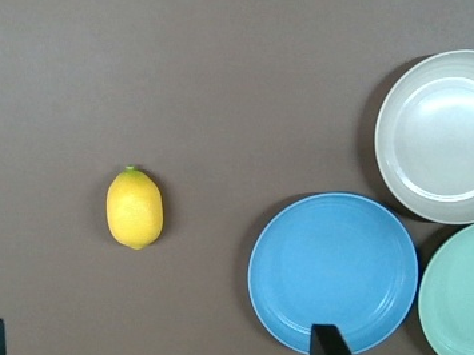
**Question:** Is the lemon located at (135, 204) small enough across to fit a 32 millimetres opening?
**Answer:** No.

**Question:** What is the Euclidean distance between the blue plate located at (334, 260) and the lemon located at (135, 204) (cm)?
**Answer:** 25.0 centimetres.

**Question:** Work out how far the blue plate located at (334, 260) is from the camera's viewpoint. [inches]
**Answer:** 24.3 inches.

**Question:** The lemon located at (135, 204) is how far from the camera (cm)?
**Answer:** 55.7 centimetres.

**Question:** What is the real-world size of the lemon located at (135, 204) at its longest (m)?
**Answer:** 0.090 metres.

